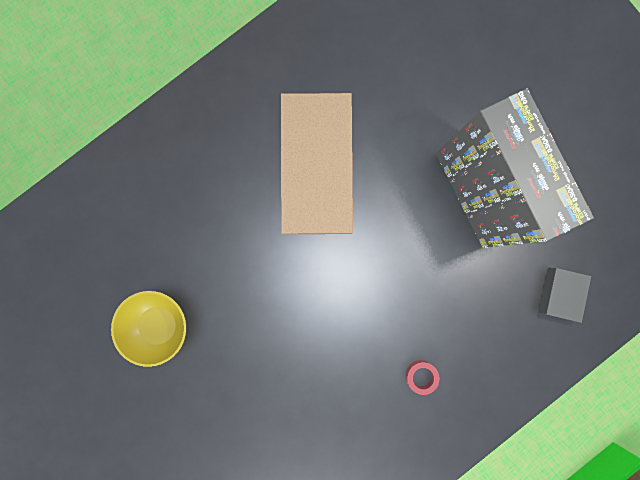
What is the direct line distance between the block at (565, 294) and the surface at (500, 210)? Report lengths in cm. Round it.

Around 20 centimetres.

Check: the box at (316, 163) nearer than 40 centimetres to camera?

No.

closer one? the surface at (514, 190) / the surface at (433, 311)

The surface at (514, 190).

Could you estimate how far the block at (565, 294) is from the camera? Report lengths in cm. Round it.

Around 71 centimetres.

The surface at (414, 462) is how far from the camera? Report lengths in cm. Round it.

Around 73 centimetres.

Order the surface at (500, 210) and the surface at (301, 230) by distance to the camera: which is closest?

The surface at (500, 210).

